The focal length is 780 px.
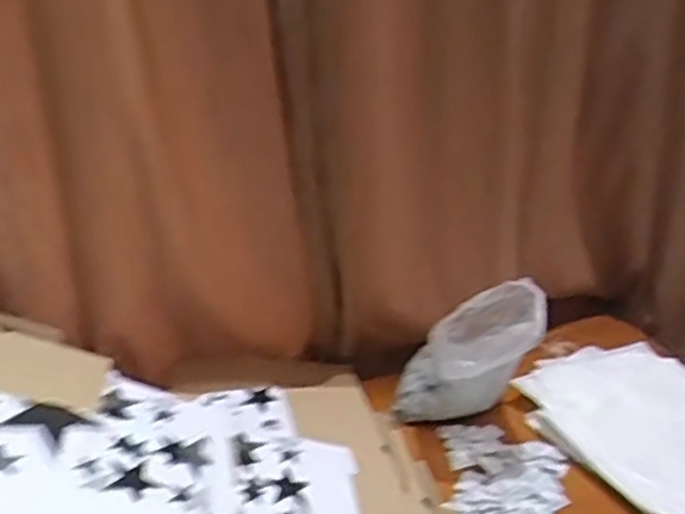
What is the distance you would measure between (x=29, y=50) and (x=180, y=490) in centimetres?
53.5

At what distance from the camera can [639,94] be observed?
124.6 cm

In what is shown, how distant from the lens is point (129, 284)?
1.15 metres

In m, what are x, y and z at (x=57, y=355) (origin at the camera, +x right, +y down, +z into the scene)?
(-0.372, 0.129, 1.028)

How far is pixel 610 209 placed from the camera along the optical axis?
4.525ft

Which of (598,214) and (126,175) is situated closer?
(126,175)

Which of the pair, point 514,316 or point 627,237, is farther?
point 627,237

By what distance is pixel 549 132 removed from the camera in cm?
129.8

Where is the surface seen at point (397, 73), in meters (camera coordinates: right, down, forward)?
(0.076, -0.253, 1.088)

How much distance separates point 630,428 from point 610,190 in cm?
42.6

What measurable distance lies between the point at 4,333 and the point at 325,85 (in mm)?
524

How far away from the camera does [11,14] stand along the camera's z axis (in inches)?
35.18

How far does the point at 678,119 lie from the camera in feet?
4.07

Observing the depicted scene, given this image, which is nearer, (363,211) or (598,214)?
(363,211)

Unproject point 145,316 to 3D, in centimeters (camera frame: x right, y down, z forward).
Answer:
(-29.8, 9.0, 119.1)

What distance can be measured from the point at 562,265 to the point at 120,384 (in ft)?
2.84

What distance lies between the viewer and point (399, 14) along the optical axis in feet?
3.39

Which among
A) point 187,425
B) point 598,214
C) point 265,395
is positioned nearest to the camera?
point 187,425

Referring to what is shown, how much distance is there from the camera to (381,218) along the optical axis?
119.7cm

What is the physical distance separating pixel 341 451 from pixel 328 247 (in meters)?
0.30

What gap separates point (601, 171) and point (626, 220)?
0.12 metres

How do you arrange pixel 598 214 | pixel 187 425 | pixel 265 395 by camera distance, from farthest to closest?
pixel 598 214 → pixel 265 395 → pixel 187 425

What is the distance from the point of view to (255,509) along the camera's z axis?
945mm
